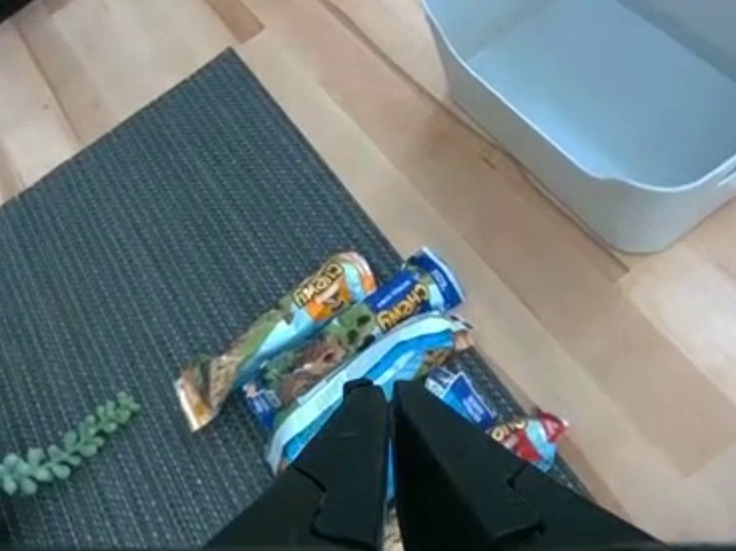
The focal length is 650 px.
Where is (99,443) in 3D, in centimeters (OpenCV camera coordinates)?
(-16.1, 10.1, 37.8)

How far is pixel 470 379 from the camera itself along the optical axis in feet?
1.155

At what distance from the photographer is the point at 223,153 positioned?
456 mm

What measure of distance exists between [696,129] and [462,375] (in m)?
0.198

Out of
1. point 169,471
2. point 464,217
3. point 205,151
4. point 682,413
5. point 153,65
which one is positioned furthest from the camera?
point 153,65

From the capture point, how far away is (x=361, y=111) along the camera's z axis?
0.447 m

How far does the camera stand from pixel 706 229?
362 mm

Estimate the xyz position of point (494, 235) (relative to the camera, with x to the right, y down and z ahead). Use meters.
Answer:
(0.073, -0.023, 0.387)

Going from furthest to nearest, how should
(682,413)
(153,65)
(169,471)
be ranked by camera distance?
(153,65) > (169,471) > (682,413)

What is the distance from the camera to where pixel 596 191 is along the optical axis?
33.0cm

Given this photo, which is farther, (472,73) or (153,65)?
(153,65)

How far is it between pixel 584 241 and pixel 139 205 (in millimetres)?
295

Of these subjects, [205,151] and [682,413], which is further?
[205,151]

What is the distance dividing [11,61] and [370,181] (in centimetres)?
35.9

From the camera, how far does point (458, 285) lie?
36.8 centimetres

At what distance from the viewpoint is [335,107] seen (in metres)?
0.453

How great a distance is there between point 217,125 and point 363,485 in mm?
435

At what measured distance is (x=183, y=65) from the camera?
0.503m

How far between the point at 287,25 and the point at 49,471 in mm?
354

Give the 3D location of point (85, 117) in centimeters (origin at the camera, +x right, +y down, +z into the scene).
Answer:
(-22.1, -12.4, 50.3)

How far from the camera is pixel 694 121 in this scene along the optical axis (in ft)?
1.269

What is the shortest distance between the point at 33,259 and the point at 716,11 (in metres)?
0.461

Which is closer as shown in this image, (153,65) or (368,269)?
(368,269)
